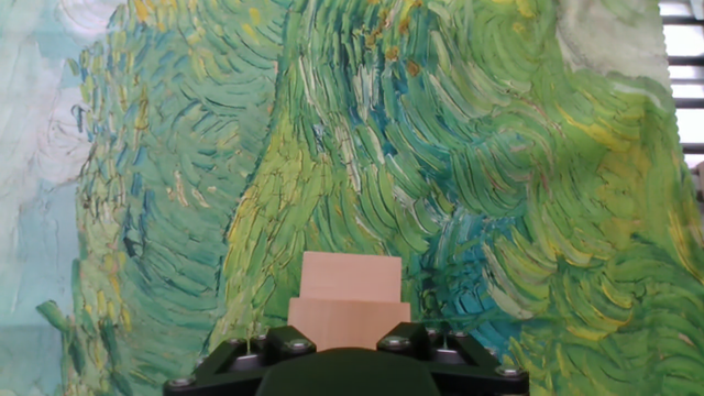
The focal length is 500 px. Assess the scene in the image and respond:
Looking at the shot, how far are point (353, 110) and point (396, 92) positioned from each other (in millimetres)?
38

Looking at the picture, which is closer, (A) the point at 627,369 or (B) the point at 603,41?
(A) the point at 627,369

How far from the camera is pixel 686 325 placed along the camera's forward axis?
1.192 feet

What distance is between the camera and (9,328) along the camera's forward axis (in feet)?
1.09

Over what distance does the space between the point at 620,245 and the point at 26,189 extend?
439 mm

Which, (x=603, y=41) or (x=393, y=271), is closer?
(x=393, y=271)

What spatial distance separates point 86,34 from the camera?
39.4 cm

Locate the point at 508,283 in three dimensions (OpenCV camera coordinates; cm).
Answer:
(11.2, 6.6, 36.3)

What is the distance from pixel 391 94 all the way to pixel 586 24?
0.18m

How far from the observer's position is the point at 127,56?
0.39 meters

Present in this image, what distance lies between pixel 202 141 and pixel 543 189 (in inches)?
10.37

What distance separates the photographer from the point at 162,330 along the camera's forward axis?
1.109 ft

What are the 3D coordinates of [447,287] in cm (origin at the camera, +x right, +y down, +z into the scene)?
(6.7, 6.8, 35.9)

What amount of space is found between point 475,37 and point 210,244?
270 millimetres

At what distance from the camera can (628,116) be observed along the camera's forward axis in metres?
0.40

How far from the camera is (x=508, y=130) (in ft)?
1.30

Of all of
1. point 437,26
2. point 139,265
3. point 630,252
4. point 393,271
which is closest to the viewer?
point 393,271

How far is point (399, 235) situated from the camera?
367mm

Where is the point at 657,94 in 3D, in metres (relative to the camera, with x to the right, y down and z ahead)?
(0.249, -0.081, 0.410)

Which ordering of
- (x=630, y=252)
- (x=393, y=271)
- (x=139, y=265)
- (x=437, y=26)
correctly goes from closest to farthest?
(x=393, y=271) < (x=139, y=265) < (x=630, y=252) < (x=437, y=26)

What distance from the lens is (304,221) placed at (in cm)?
36.5

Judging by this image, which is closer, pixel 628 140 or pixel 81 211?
pixel 81 211

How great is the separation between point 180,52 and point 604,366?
1.291 ft
